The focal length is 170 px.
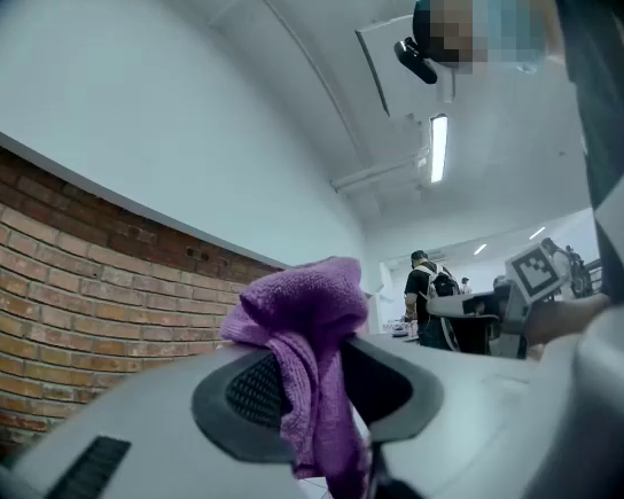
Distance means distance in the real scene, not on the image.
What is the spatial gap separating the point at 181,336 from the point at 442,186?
4.254 meters

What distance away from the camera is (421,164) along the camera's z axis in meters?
1.927

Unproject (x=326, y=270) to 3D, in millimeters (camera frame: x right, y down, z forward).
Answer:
(8, 12, 100)

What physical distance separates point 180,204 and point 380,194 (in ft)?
10.158

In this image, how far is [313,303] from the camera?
0.310 feet

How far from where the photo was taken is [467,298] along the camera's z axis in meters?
0.188

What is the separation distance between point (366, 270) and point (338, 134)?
90.85 inches

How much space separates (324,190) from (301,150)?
0.532 meters

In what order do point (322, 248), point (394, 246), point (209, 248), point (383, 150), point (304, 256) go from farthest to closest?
point (394, 246), point (383, 150), point (322, 248), point (304, 256), point (209, 248)

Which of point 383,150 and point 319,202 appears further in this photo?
point 383,150

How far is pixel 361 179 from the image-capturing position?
7.392 ft

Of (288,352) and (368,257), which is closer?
(288,352)

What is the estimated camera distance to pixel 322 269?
0.100m

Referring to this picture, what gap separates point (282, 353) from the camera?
8.1 cm

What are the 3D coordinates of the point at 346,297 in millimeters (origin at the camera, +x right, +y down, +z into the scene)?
(20, 28, 96)

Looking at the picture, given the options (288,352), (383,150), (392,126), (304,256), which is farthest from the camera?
(383,150)

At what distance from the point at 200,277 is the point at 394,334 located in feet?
7.596

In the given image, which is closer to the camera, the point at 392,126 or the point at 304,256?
the point at 304,256

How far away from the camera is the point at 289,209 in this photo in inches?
48.16

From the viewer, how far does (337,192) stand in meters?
2.456

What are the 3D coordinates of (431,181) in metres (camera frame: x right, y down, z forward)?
(1.860, -1.049, 2.286)

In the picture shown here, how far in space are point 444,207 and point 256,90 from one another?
361.0 centimetres

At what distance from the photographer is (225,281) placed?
811 mm
